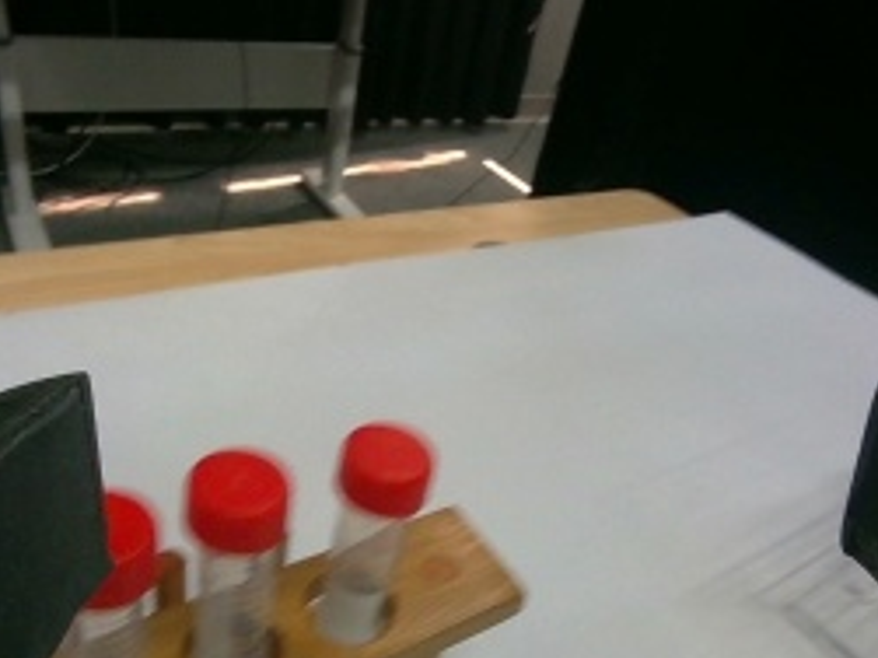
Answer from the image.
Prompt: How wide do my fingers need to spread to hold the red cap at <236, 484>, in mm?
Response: roughly 18 mm

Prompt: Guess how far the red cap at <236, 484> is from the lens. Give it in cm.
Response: About 14.9 cm.

